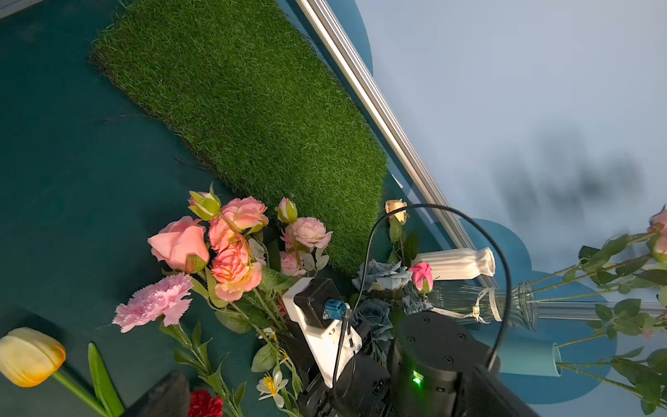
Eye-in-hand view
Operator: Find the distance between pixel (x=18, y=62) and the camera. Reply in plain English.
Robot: In this image, the depth of pixel (x=18, y=62) is roughly 0.246 metres.
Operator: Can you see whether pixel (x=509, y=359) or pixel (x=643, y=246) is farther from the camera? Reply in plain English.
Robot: Given pixel (x=509, y=359) and pixel (x=643, y=246), the farther one from the lens is pixel (x=509, y=359).
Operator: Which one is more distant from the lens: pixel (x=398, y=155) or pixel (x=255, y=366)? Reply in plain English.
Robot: Of pixel (x=398, y=155) and pixel (x=255, y=366), the one with the larger depth is pixel (x=398, y=155).
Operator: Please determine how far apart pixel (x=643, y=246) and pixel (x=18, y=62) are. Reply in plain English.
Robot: The distance of pixel (x=643, y=246) from pixel (x=18, y=62) is about 0.777 metres.
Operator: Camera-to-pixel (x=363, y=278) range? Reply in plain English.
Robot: Pixel (x=363, y=278) lies at roughly 0.448 metres from the camera.
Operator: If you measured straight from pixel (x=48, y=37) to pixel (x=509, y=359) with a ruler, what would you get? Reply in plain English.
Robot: Pixel (x=48, y=37) and pixel (x=509, y=359) are 0.938 metres apart.
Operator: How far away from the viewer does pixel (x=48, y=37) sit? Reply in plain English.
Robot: Pixel (x=48, y=37) is at a depth of 0.263 metres.
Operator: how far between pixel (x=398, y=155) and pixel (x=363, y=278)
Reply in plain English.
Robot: The actual distance between pixel (x=398, y=155) and pixel (x=363, y=278) is close to 0.263 metres.
